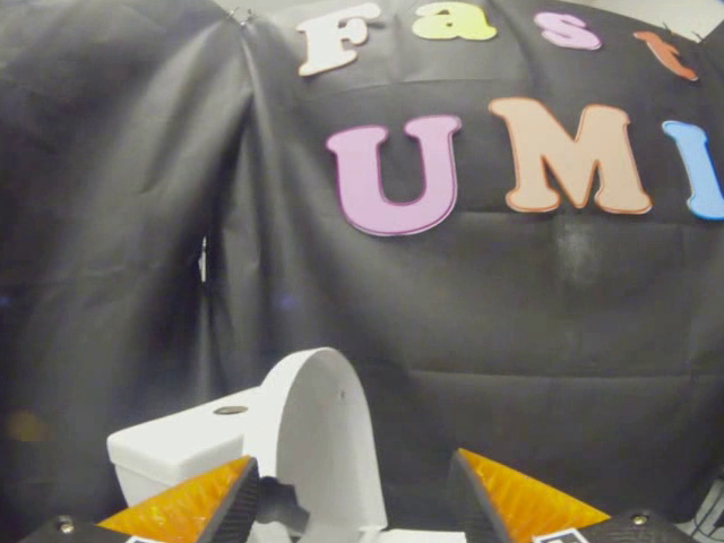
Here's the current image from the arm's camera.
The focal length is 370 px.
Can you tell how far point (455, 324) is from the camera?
28.6 inches
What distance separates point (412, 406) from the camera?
28.5 inches
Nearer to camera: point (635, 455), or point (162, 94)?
Point (635, 455)
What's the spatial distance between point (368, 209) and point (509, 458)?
27.3 inches
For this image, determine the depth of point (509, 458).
25.0 inches
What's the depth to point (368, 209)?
32.6 inches
